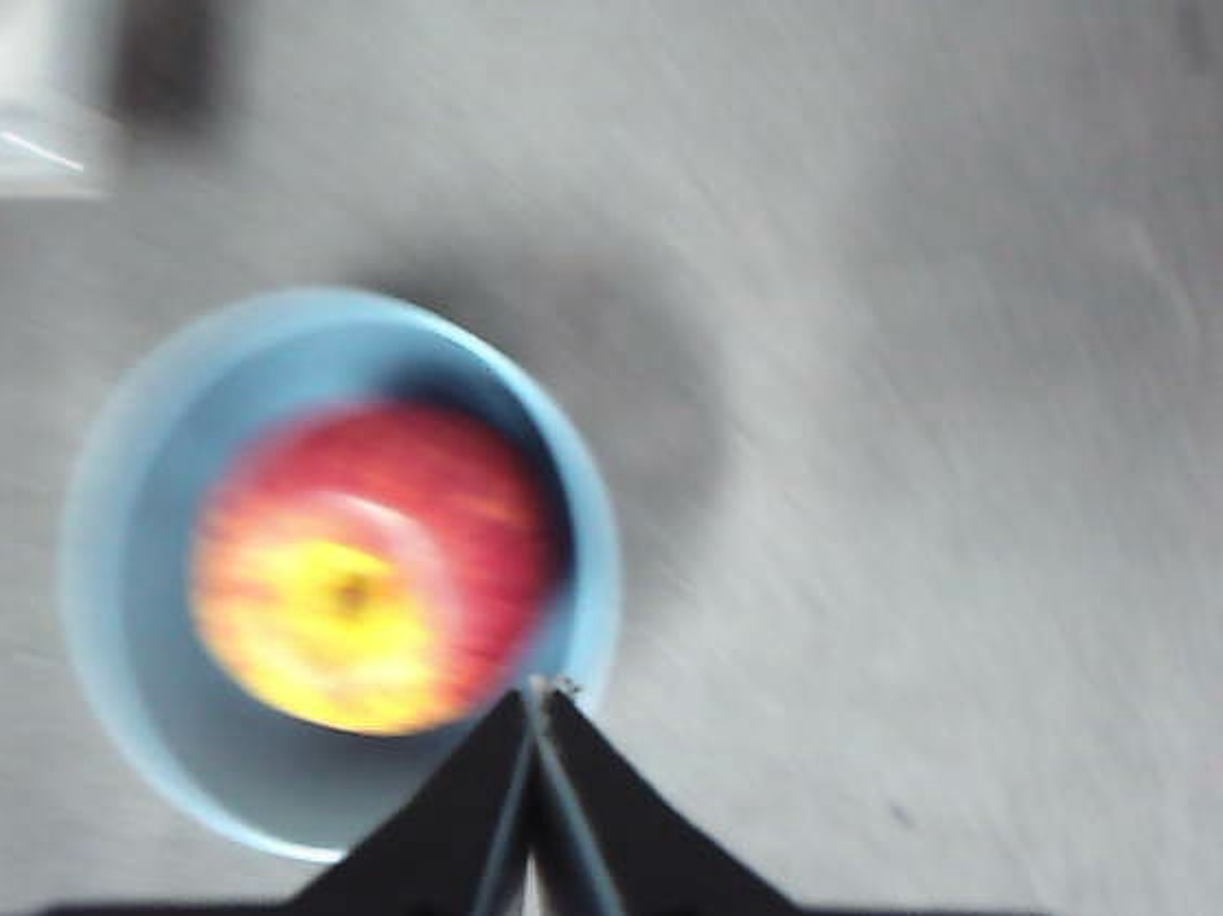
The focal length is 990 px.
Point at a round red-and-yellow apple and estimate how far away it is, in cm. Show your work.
Location: (373, 559)
Opposite edges: (373, 404), (373, 733)
Apparent span = 733 - 404 = 329 px
Real span: about 7.0 cm
Distance = focal length * real span / apparent span = 990 * 7.0 / 329 = 21.1 cm
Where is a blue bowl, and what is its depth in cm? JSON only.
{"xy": [290, 787], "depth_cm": 22.8}
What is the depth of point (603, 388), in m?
0.25
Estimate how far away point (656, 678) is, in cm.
25.4
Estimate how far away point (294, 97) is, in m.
0.27
